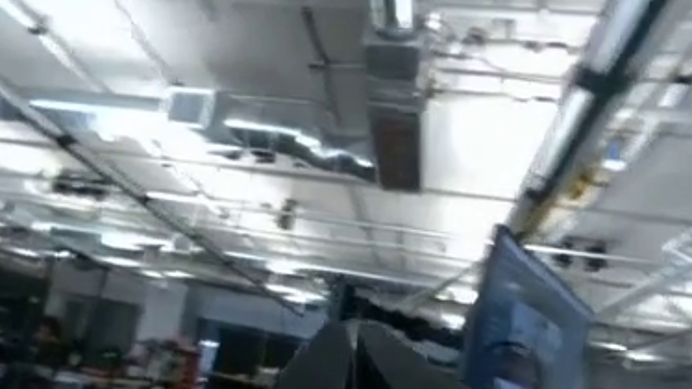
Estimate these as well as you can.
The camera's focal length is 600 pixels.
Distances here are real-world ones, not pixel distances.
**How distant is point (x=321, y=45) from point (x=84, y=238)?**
3.05 m

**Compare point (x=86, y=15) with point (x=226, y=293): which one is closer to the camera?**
point (x=86, y=15)

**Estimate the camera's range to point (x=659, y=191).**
3.93 m

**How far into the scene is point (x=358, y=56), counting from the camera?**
3.31 m

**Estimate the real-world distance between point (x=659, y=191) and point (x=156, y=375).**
3.94 m

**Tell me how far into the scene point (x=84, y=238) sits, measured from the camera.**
5.08 m

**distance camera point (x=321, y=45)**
3.27 m

